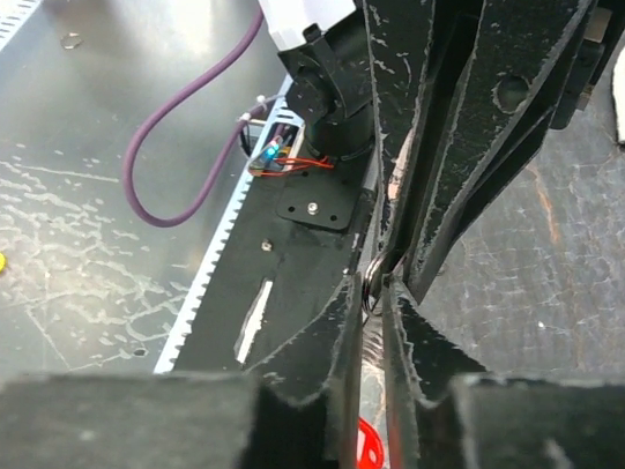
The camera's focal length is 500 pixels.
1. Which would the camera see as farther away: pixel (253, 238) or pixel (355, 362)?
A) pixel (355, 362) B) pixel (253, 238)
B
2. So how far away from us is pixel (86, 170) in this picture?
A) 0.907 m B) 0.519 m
B
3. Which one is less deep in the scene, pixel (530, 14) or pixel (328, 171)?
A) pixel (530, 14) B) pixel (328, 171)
A
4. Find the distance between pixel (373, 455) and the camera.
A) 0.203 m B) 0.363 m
B
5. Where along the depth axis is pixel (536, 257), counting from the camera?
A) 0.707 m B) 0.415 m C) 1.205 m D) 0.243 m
B
